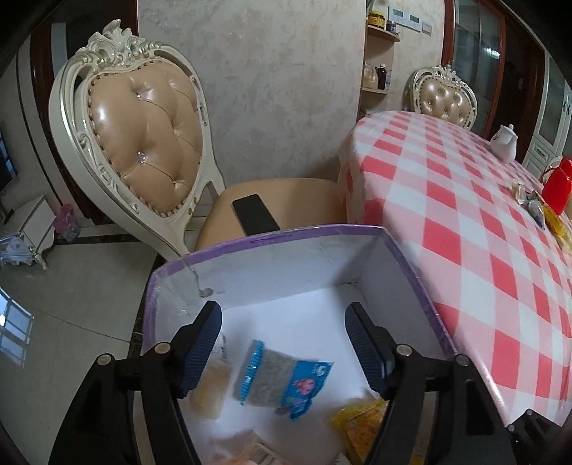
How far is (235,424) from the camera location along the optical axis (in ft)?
0.577

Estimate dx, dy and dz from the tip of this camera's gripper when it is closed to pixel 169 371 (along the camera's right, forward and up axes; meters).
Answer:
(-0.040, -0.070, -0.009)

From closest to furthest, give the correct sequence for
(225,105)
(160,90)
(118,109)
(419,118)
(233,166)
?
(118,109) → (160,90) → (419,118) → (225,105) → (233,166)

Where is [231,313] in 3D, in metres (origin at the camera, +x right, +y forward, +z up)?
(-0.064, 0.259, -0.082)

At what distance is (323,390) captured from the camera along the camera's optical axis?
0.661ft

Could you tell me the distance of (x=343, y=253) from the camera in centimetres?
23.4

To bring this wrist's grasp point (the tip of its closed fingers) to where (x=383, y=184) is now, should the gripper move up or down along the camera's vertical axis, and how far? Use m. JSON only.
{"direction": "up", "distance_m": 0.115}

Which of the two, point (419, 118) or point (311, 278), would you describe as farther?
point (419, 118)

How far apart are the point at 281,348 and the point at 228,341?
62 millimetres

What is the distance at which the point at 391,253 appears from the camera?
19.8 cm

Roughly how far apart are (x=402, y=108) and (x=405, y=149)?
1098 mm

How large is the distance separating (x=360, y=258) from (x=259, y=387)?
0.578 feet

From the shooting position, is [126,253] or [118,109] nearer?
[118,109]

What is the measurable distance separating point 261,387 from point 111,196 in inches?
12.19

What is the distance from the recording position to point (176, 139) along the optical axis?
38.6 centimetres

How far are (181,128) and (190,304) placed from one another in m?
0.390

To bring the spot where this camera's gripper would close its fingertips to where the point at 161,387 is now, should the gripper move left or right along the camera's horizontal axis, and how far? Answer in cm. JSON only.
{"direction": "left", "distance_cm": 3.7}

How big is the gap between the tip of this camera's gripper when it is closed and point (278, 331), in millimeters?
134

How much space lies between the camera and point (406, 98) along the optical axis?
0.957 m

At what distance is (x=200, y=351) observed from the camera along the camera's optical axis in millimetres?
78

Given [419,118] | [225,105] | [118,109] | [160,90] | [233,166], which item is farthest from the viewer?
[233,166]

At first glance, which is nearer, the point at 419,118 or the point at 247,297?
the point at 247,297

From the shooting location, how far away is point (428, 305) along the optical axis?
15.7 cm

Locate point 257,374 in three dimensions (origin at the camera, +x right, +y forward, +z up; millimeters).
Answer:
(-25, 194, -129)

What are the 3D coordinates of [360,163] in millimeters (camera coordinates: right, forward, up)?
(115, 297, 124)

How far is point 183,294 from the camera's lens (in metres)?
0.206

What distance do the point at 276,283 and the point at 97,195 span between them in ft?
0.906
